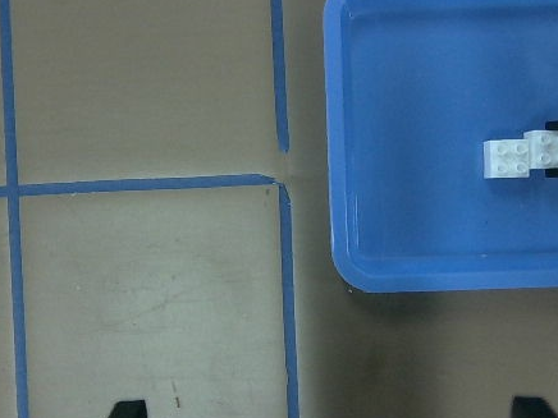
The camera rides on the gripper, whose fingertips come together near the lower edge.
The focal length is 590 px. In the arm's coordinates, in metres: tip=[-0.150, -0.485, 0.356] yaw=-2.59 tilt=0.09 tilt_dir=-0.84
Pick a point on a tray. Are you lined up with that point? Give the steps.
Tray: pixel (337, 139)
Where the gripper would land: (307, 251)
Offset right in the picture ≈ 0.024 m
Offset up in the picture ≈ 0.097 m
Picture right, in the arm's axes = (cos(yaw), sin(yaw)) = (cos(-2.59), sin(-2.59)) = (-0.852, -0.524)
Picture up, in the arm's axes = (-sin(yaw), cos(yaw)) = (0.524, -0.852)
Move = offset right × picture right + offset up × picture up = 0.024 × (-0.852, -0.524) + 0.097 × (0.524, -0.852) = (0.030, -0.095) m
New position = tip + move = (-0.150, -0.485) + (0.030, -0.095) = (-0.120, -0.580) m
Distance to move = √(0.030² + (-0.095)²) = 0.100 m
Lined up (within 0.02 m)? 0.100 ≥ 0.02, so no
